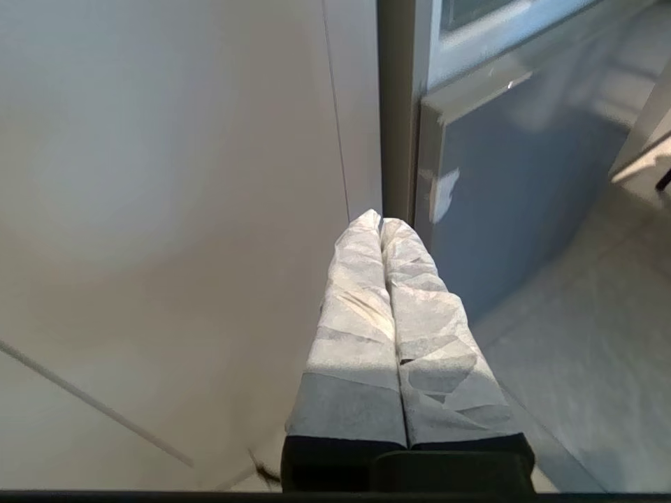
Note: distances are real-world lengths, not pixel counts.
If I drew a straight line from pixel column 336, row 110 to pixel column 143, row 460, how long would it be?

Best guess: 74.5 centimeters.

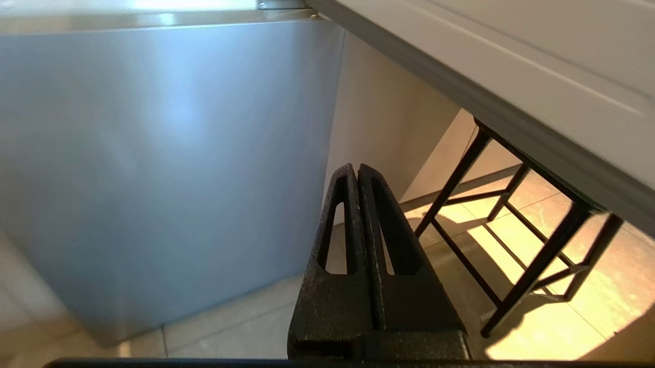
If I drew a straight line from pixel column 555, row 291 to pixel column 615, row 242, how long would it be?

Best guess: 49.2 centimeters.

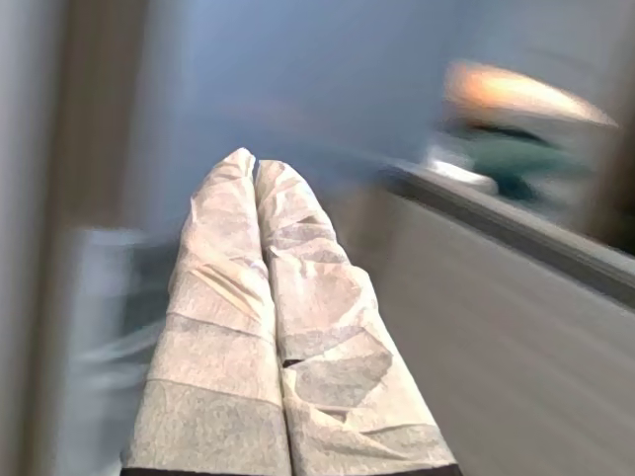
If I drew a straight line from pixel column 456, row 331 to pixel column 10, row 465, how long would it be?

Best guess: 61.7 centimeters.

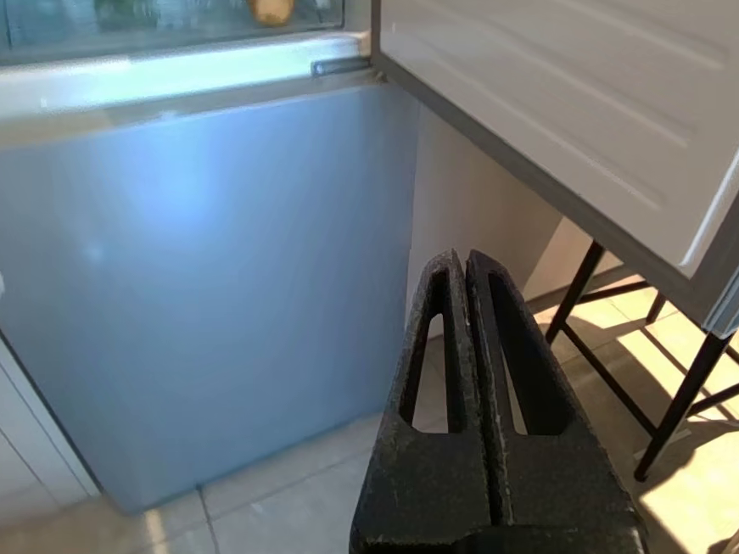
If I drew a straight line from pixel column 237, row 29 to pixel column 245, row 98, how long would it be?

Best guess: 10.0 centimeters.

